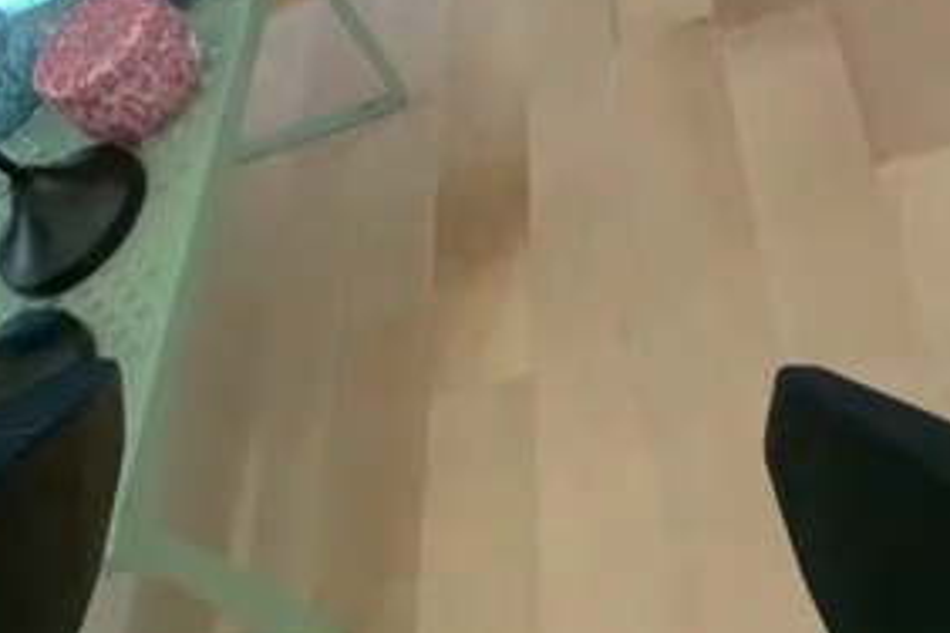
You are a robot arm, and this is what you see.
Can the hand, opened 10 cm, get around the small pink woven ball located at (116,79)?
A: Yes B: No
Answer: A
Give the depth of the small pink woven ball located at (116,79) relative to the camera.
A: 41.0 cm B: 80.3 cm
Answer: A
